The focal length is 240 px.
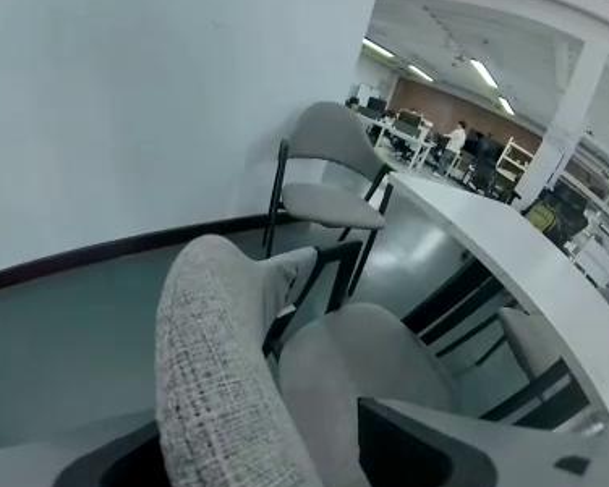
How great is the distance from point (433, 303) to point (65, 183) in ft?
4.063

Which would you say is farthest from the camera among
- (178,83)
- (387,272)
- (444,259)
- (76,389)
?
(444,259)

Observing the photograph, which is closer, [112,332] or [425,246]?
[112,332]

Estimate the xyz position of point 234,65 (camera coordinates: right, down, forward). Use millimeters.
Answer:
(-257, -721, 860)

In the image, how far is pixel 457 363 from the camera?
1.104 meters

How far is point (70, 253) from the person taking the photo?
785mm

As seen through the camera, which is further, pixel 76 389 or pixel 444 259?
pixel 444 259

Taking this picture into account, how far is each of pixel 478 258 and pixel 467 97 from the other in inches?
255.17

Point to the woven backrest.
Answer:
(212,350)

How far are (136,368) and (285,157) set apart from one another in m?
0.947

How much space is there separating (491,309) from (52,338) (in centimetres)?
263.1

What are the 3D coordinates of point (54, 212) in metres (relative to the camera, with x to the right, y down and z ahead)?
(-0.962, -0.161, 0.676)

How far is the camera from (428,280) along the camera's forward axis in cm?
163.6

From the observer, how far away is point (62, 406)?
0.431m

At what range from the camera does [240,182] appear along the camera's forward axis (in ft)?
3.997

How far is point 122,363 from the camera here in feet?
2.055

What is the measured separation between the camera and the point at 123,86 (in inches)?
25.55

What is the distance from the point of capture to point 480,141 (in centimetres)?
496.3
